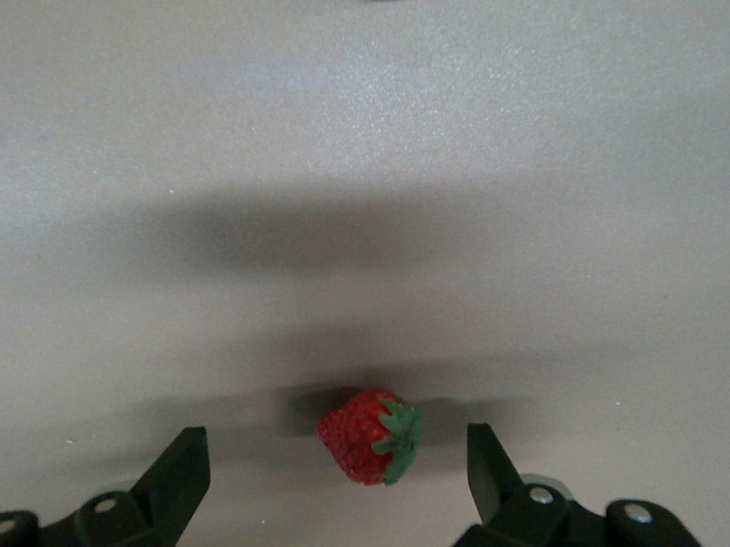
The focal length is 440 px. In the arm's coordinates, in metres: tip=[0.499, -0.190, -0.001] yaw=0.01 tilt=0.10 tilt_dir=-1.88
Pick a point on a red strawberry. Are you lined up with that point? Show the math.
Red strawberry: at (371, 435)
Spot straight below the gripper: (338, 435)
Offset right in the image: about 0.012 m
Offset up in the image: about 0.010 m
Image right, in the arm's axes = (cos(yaw), sin(yaw)) = (cos(0.01), sin(0.01)) = (1.000, 0.010)
Image up, in the arm's axes = (-sin(yaw), cos(yaw)) = (-0.010, 1.000)
Move = offset right * image right + offset up * image up = 0.012 * (1.000, 0.010) + 0.010 * (-0.010, 1.000) = (0.012, 0.010) m
New position = tip + move = (0.499, -0.190) + (0.012, 0.010) = (0.511, -0.180) m
Distance to move = sqrt(0.012^2 + 0.010^2) = 0.016 m
Lined up (within 0.02 m)? 0.016 < 0.02, so yes
